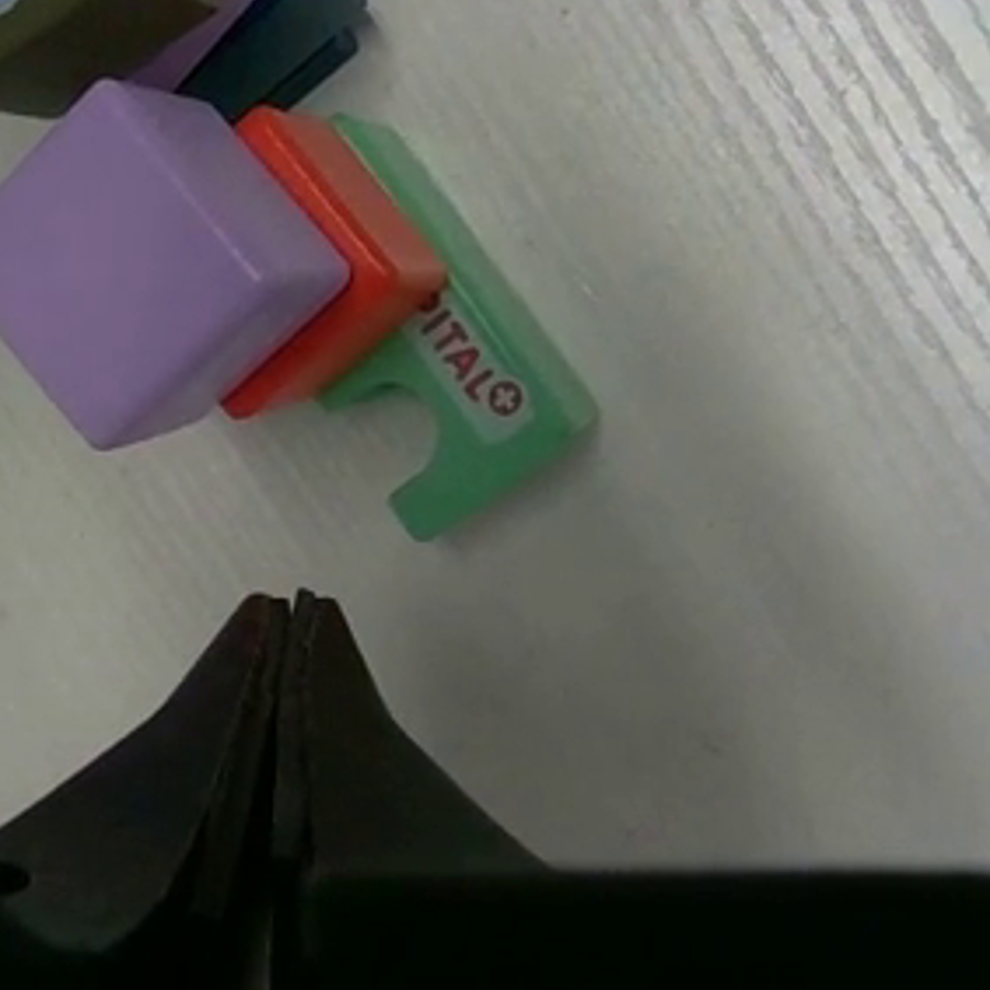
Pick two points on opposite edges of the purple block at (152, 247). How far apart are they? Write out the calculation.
Actual size ≈ 3.6 cm
Edges: (23, 363), (253, 158)
Size in the image = √((253 - 23)² + (363 - 158)²) = 308 px
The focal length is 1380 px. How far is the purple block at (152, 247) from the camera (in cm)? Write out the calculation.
Depth = focal length · actual size / size in the image = 1380 · 3.6 / 308 = 16.1 cm
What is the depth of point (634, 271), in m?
0.220
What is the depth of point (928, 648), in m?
0.216
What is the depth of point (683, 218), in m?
0.217
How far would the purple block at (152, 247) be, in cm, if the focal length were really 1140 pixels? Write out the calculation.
Depth = focal length · actual size / size in the image = 1140 · 3.6 / 308 = 13.3 cm
